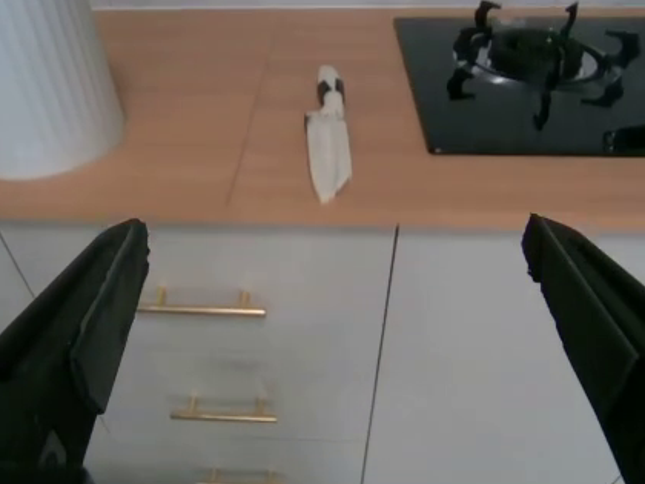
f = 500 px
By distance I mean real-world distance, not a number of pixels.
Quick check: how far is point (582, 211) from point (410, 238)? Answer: Approx. 16 centimeters
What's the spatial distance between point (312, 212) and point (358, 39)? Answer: Approx. 45 centimeters
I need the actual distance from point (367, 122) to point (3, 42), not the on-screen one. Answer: Approx. 37 centimeters
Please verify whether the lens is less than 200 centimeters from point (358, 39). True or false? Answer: True
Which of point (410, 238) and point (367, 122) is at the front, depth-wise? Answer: Point (410, 238)
